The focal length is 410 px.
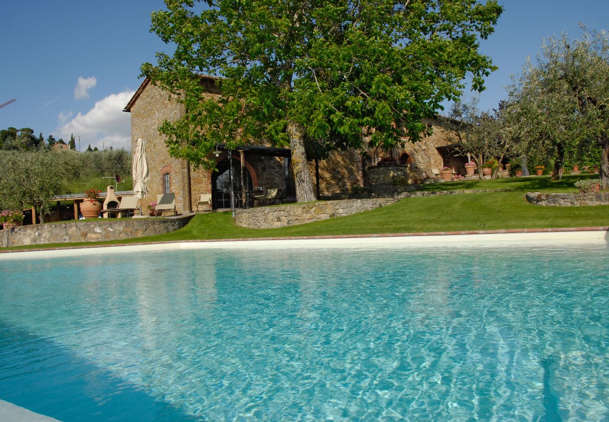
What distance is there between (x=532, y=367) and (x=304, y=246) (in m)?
9.30

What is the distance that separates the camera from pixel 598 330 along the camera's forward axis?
14.0 feet

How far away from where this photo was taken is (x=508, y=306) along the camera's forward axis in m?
5.30

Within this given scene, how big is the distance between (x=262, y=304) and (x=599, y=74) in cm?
1481

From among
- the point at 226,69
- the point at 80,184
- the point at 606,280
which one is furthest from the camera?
the point at 80,184

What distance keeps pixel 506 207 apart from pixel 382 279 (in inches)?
379

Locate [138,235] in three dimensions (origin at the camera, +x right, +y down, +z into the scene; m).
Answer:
(-7.26, 1.05, 17.78)

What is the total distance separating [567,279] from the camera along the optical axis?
21.5 ft

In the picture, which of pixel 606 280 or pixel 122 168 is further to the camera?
pixel 122 168

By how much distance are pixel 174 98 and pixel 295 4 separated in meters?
8.82

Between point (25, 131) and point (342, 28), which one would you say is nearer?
point (342, 28)

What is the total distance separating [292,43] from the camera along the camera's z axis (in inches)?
691

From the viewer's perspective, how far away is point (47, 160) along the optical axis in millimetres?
22500

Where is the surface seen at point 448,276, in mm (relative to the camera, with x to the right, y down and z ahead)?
(2534, 1161, 7176)

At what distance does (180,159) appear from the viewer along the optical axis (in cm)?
2189

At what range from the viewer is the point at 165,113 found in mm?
23359

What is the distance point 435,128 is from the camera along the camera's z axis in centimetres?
3600

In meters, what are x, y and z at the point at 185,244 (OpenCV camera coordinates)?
(-4.30, 1.23, 14.68)

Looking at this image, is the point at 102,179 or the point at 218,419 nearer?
the point at 218,419

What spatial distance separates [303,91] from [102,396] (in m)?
14.2

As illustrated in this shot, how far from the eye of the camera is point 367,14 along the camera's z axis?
1641 cm

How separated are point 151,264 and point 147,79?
17.0 meters

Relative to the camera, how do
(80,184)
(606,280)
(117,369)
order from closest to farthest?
(117,369)
(606,280)
(80,184)
